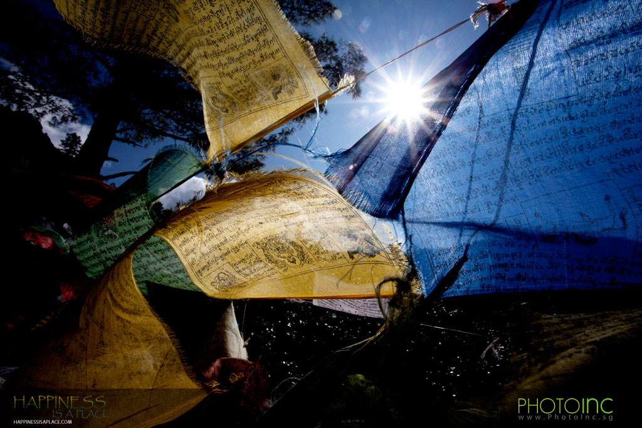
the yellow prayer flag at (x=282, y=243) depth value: 0.337m
